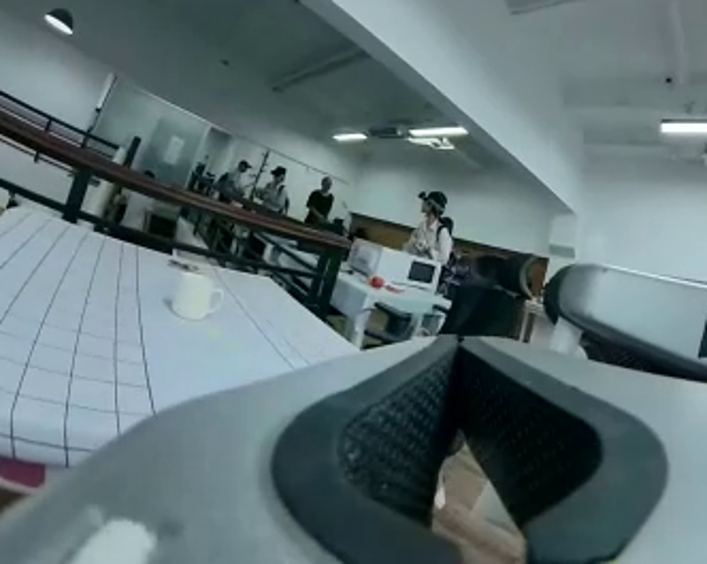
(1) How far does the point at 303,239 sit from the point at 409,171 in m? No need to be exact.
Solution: 3.6
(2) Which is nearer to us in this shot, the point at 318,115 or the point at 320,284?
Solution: point at 320,284
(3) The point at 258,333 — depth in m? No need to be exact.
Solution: 0.9
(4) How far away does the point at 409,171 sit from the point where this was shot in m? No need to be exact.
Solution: 4.6
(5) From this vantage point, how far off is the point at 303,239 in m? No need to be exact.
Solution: 1.5
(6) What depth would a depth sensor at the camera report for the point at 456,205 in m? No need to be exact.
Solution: 4.2
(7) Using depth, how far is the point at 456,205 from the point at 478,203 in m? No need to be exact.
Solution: 0.3
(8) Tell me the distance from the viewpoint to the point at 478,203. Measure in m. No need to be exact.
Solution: 4.1
